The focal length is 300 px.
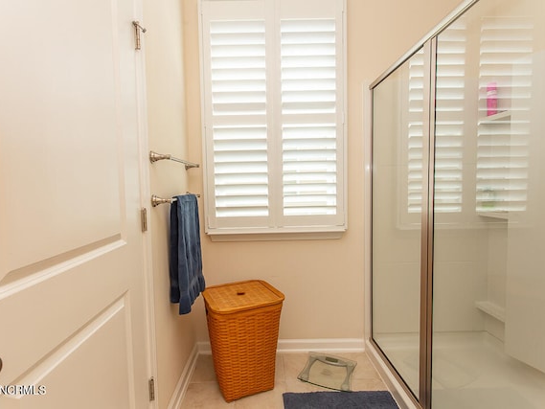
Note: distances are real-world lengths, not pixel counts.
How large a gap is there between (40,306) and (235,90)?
164 centimetres

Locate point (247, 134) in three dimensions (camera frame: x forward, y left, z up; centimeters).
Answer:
(196, 16, 45)

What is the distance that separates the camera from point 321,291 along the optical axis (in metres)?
2.09

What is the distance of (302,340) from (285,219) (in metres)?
0.84

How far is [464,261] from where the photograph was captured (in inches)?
50.3

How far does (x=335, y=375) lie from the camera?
1.80 meters

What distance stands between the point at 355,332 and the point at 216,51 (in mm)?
2078

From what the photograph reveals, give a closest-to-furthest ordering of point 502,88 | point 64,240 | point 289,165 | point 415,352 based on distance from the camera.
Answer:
point 64,240 < point 502,88 < point 415,352 < point 289,165

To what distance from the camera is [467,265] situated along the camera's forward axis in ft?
4.14

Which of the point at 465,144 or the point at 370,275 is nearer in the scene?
the point at 465,144

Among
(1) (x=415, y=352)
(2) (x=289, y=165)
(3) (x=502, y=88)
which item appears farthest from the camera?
(2) (x=289, y=165)

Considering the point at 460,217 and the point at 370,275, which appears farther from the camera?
the point at 370,275

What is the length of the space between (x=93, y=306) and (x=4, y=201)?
0.40 m

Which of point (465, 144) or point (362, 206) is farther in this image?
point (362, 206)

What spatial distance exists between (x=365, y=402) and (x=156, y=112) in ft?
5.78

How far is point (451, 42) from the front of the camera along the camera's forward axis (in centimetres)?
127

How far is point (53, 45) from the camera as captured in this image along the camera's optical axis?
67 centimetres

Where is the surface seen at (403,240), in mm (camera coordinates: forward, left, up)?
(1682, -717, -199)

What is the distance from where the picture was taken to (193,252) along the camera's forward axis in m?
1.57

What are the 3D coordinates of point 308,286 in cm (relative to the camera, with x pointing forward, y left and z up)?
(208, -25, -56)

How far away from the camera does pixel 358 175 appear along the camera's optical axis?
2060 millimetres

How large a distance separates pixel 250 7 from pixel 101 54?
135 cm

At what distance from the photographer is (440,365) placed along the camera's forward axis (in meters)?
1.35
